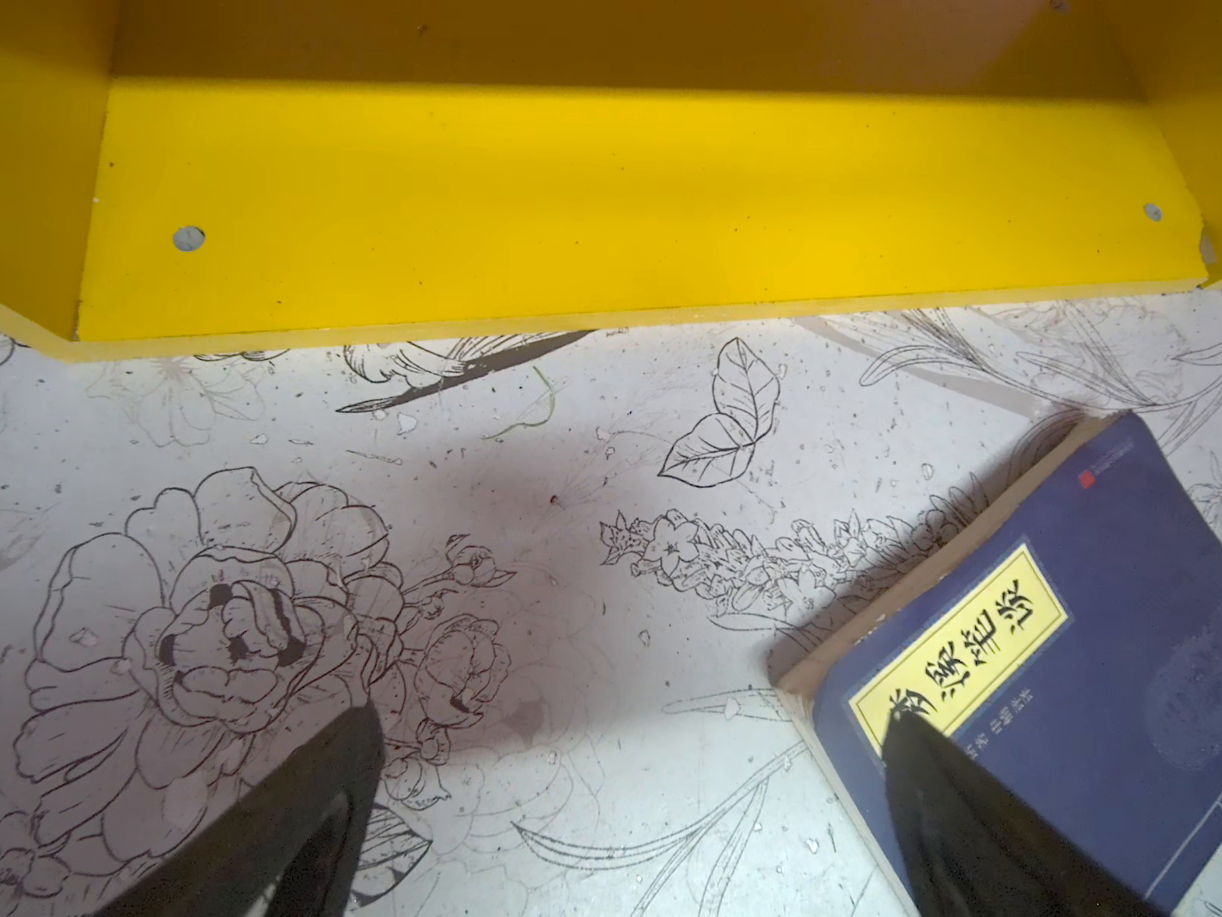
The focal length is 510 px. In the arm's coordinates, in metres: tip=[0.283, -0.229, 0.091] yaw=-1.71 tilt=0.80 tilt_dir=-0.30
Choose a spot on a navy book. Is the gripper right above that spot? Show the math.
Navy book: at (1162, 636)
Going straight down, the gripper lands at: (584, 693)
Gap right in the picture ≈ 0.220 m
Gap up in the picture ≈ 0.016 m
Picture right, in the arm's axes = (cos(yaw), sin(yaw)) = (cos(-1.71), sin(-1.71)) = (-0.139, -0.990)
Picture up, in the arm's axes = (-sin(yaw), cos(yaw)) = (0.990, -0.139)
Move = gap right · picture right + gap up · picture up = 0.220 · (-0.139, -0.990) + 0.016 · (0.990, -0.139) = (-0.015, -0.220) m
New position = tip + move = (0.283, -0.229) + (-0.015, -0.220) = (0.268, -0.449) m
Length of the move = √((-0.015)² + (-0.220)²) = 0.221 m
Lined up (within 0.02 m)? 0.221 ≥ 0.02, so no
